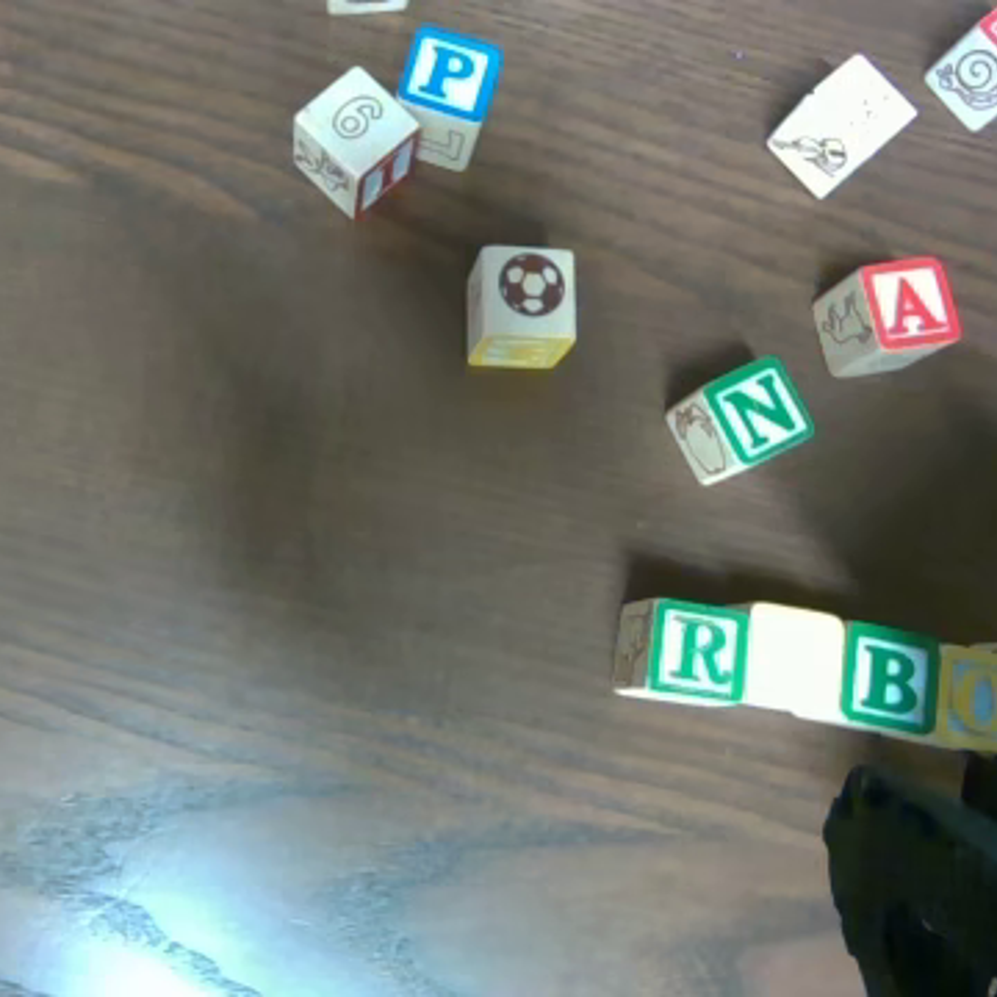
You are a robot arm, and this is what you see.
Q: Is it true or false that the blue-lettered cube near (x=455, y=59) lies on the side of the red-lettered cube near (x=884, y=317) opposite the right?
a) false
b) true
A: b
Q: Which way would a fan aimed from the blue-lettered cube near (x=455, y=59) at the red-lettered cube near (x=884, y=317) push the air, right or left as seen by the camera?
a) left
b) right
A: b
